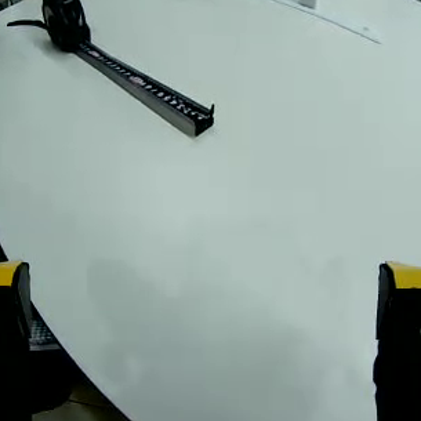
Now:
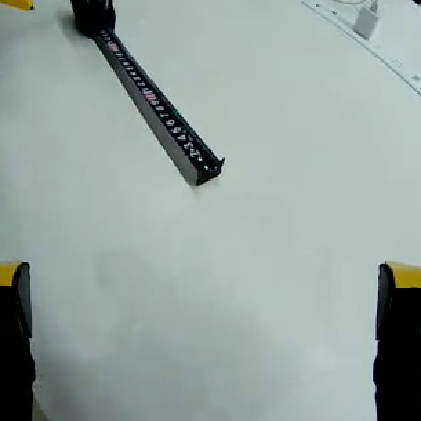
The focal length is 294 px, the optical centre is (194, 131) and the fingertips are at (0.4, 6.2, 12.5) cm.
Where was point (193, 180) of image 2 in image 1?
[192, 132]
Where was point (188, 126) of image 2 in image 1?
[176, 92]
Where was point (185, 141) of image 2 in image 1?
[177, 104]
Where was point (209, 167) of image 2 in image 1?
[202, 117]
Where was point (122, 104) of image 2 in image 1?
[112, 93]
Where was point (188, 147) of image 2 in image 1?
[181, 107]
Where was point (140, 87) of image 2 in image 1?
[126, 77]
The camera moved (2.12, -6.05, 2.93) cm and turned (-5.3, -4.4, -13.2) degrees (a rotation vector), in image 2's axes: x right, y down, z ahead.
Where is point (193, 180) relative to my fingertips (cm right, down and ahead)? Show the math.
In image 1: (192, 132)
Lens distortion: small
Corrected for the turn = (192, 132) rotated by (5.3, 4.4, 13.2) degrees = (217, 107)
Shift in y = 107 - 180 = -73 px
Pixels from centre = 107 - 131 = -24 px
Depth = (focal length * move down - pixels from centre * move ahead) / shift = (294 * (-6.05) - (-24) * 2.93) / (-73) = (-1778.7 - (-70.32)) / (-73) = -1708.38 / (-73) = 23.4 cm
Right of the camera = (x - centre x) * depth / focal length = (193 - 194) * 23.4 / 294 = -0.1 cm
Down from the camera = (y - centre y) * depth / focal length = (180 - 131) * 23.4 / 294 = 3.9 cm
From the fingertips = (right, down, depth) - fingertips = (-0.1, 3.9, 23.4) - (0.4, 6.2, 12.5) = (-0.5, -2.3, 10.9) cm
Between the fingers? no
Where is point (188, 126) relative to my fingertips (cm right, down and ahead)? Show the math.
In image 1: (176, 92)
Lens distortion: small
Corrected for the turn = (176, 92) rotated by (5.3, 4.4, 13.2) degrees = (211, 64)
Shift in y = 64 - 126 = -62 px
Pixels from centre = 64 - 131 = -67 px
Depth = (focal length * move down - pixels from centre * move ahead) / shift = (294 * (-6.05) - (-67) * 2.93) / (-62) = (-1778.7 - (-196.31)) / (-62) = -1582.39 / (-62) = 25.5 cm
Right of the camera = (x - centre x) * depth / focal length = (188 - 194) * 25.5 / 294 = -0.5 cm
Down from the camera = (y - centre y) * depth / focal length = (126 - 131) * 25.5 / 294 = -0.4 cm
From the fingertips = (right, down, depth) - fingertips = (-0.5, -0.4, 25.5) - (0.4, 6.2, 12.5) = (-0.9, -6.6, 13.0) cm
Between the fingers? no
